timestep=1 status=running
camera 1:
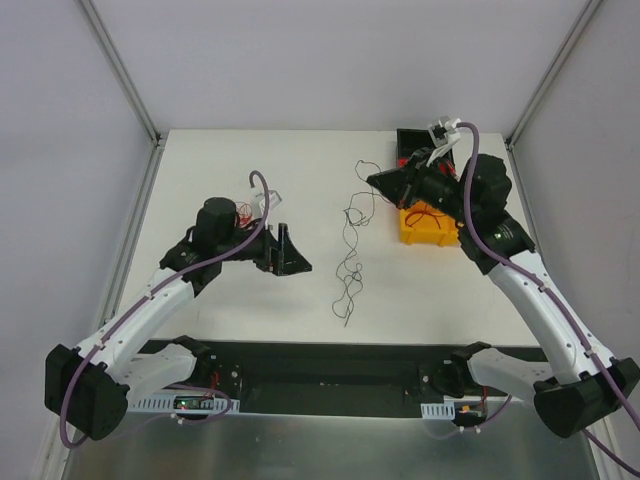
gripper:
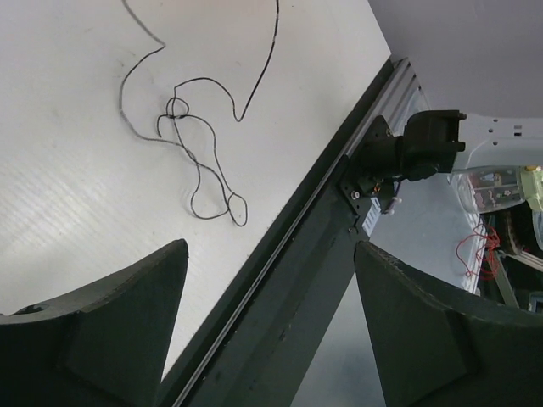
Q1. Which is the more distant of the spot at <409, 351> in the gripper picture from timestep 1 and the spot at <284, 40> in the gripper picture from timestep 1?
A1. The spot at <284, 40> in the gripper picture from timestep 1.

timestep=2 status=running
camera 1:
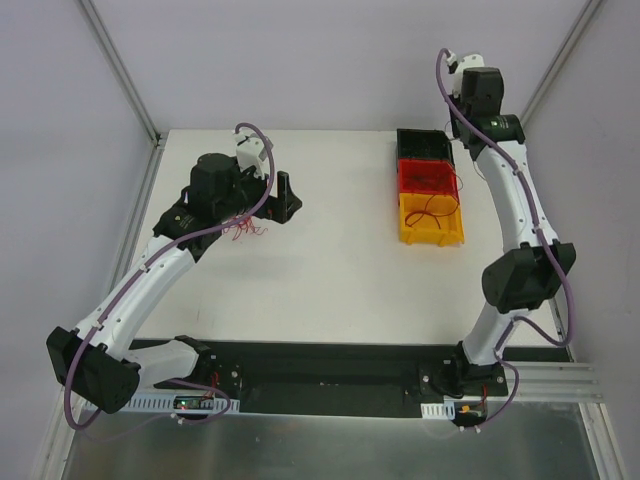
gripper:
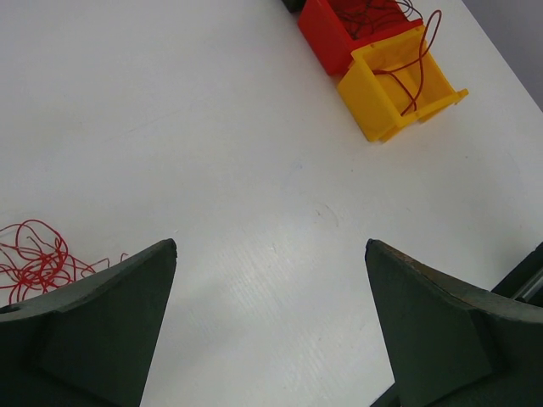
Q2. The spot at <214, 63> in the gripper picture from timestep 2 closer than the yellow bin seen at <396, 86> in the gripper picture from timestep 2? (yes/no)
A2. Yes.

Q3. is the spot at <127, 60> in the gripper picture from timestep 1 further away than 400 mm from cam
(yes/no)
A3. No.

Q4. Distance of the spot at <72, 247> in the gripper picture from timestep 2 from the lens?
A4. 362 mm.

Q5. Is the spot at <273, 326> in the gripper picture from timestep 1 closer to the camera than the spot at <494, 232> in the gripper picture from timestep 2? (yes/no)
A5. Yes.

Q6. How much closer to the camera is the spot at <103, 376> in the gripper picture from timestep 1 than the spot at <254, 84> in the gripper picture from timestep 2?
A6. 394 mm.

